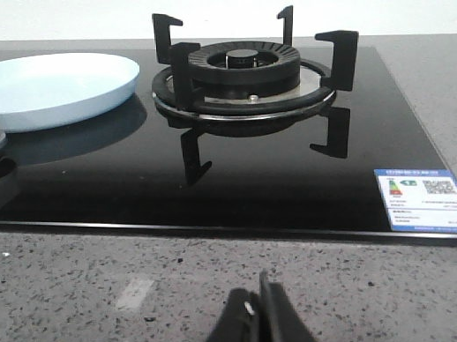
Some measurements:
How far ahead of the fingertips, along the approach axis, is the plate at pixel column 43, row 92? 34.3 cm.
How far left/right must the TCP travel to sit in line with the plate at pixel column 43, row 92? Left 20.8 cm.
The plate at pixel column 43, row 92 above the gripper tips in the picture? Yes.
